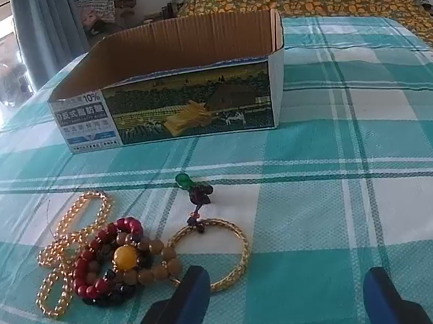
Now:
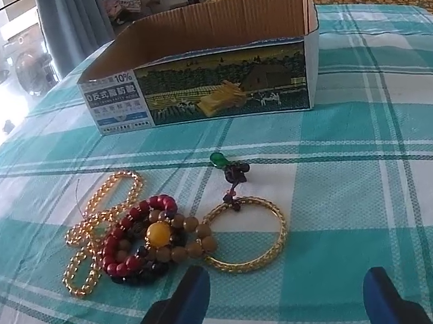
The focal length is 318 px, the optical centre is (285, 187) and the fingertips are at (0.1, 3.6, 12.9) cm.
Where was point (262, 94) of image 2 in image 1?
[227, 114]
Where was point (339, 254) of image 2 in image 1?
[301, 274]
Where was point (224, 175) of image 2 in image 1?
[188, 197]
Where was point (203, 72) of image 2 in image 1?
[169, 92]
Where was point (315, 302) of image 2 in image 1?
[277, 322]
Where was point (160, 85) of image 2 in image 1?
[127, 105]
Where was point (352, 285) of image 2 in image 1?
[314, 305]
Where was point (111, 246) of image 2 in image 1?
[81, 268]
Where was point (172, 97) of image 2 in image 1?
[140, 117]
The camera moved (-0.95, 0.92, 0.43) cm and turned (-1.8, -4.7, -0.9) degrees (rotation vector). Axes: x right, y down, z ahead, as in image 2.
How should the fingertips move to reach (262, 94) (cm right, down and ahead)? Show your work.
Match in image 1: (227, 114)
Lens distortion: small
With the camera's turn undone = (227, 114) rotated by (1.8, 4.7, 0.9) degrees = (254, 104)
Shift in y = 104 - 94 = 10 px
Pixels from centre = 104 - 187 = -83 px
Depth = (focal length · move down - pixels from centre · move ahead) / shift = (318 · 0.92 - (-83) · 0.43) / 10 = (292.56 - (-35.69)) / 10 = 328.25 / 10 = 32.8 cm
Right of the camera ≈ -2.4 cm
Down from the camera ≈ -9.9 cm
Offset = (right, down, depth) - fingertips = (-2.4, -9.9, 32.8) - (0.1, 3.6, 12.9) = (-2.5, -13.5, 19.9) cm
Between the fingers? no
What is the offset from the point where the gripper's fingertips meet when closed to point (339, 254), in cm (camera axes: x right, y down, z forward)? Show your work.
Match in image 1: (301, 274)
Lens distortion: too large to triangulate
Estimated depth ≈ 20.9 cm
Right of the camera ≈ 3.7 cm
Down from the camera ≈ 4.5 cm
Offset = (right, down, depth) - fingertips = (3.7, 4.5, 20.9) - (0.1, 3.6, 12.9) = (3.6, 0.9, 8.0) cm
Between the fingers? no
